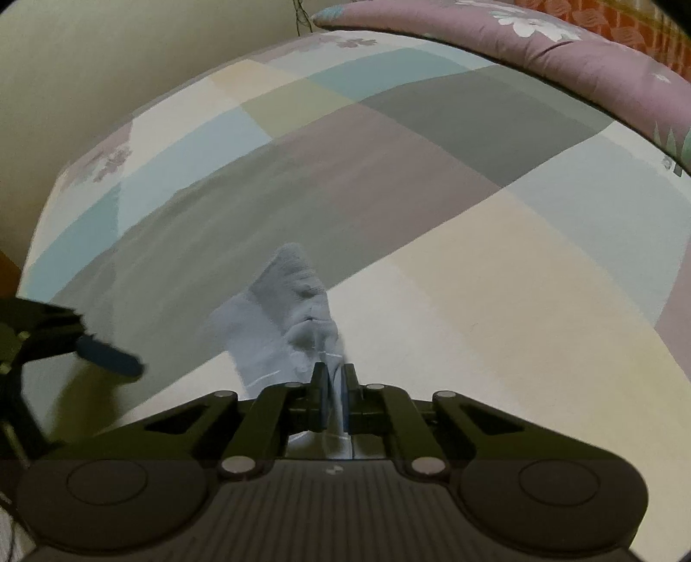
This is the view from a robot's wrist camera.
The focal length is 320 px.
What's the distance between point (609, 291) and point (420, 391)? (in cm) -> roughly 16.4 centimeters
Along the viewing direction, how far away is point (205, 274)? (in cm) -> roughly 25.4 centimeters
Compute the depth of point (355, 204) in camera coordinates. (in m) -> roughly 0.260 meters
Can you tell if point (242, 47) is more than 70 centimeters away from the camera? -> yes
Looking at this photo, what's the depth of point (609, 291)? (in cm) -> roughly 17.5 centimeters
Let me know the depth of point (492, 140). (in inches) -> roughly 11.0 inches
